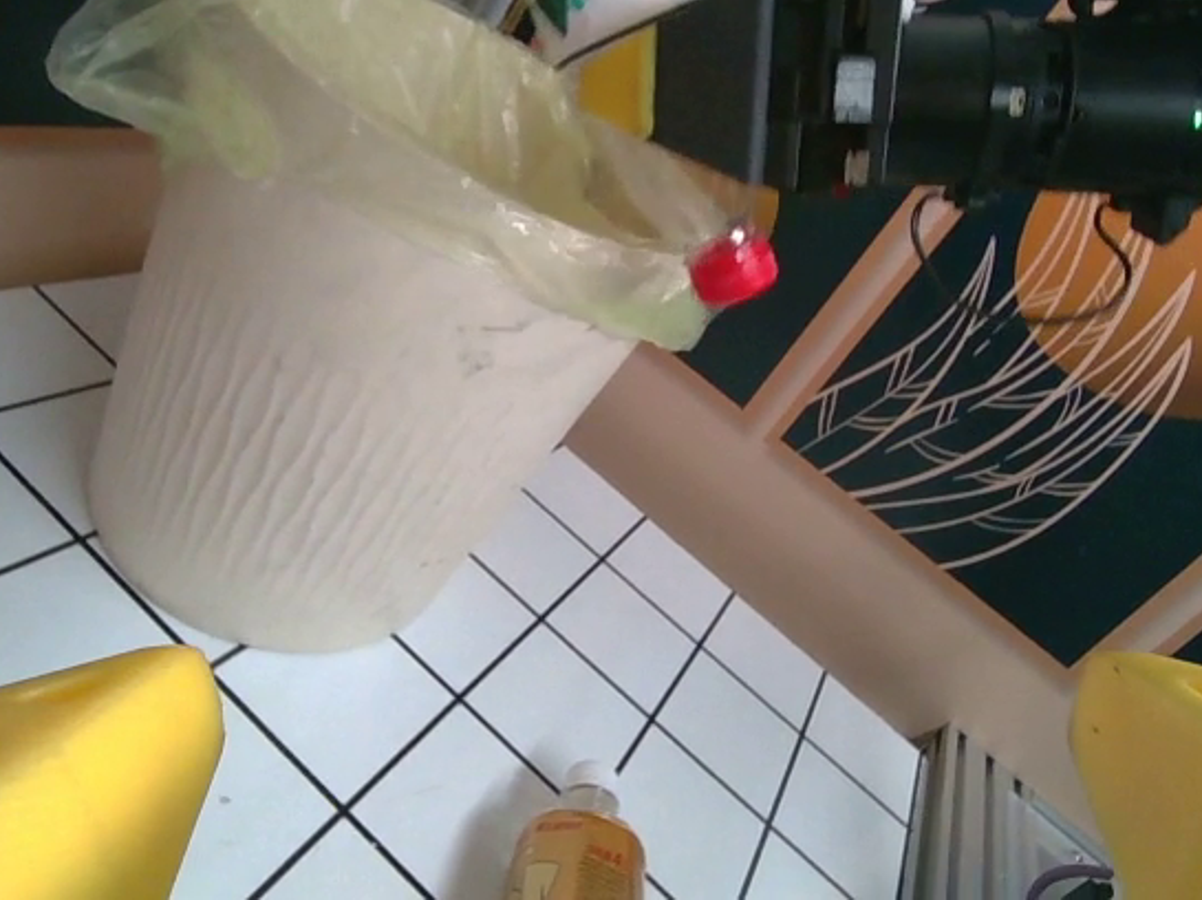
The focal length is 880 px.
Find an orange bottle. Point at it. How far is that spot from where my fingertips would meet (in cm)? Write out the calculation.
Where the fingertips would meet: at (646, 693), depth ~ 9.4 cm
Orange bottle: at (576, 852), depth ~ 40.4 cm
Ahead = object depth - fingertip depth = 40.4 - 9.4 = 31.0 cm
Right of the fingertips ~ -2.8 cm
Down from the fingertips ~ 18.8 cm
Straight-line distance = sqrt(ahead**2 + right**2 + down**2) = sqrt(31.0**2 + (-2.8)**2 + 18.8**2) = 36.4 cm
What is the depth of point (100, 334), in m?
0.581
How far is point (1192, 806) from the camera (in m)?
0.076
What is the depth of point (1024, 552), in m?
0.724
